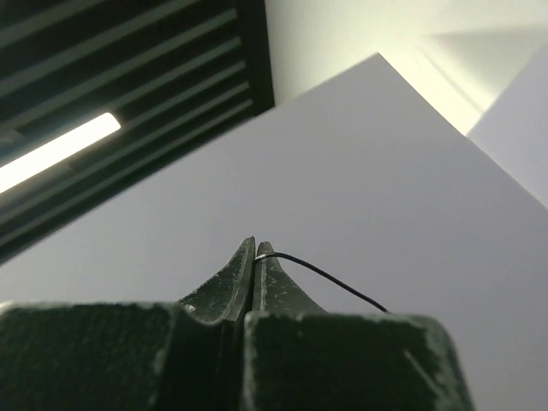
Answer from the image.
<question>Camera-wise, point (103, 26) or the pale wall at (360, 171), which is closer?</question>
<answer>Looking at point (103, 26) and the pale wall at (360, 171), what sits nearer the lens is the pale wall at (360, 171).</answer>
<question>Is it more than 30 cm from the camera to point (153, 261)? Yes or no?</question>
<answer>yes</answer>
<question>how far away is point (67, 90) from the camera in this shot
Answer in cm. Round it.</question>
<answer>Seen from the camera, point (67, 90) lies at a depth of 130 cm.</answer>
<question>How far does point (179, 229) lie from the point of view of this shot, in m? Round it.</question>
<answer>Point (179, 229) is at a depth of 0.72 m.</answer>
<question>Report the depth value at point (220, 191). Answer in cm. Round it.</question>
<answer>The estimated depth of point (220, 191) from the camera is 75 cm.</answer>
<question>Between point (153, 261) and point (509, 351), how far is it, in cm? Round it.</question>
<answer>The straight-line distance between point (509, 351) and point (153, 261) is 71 cm.</answer>
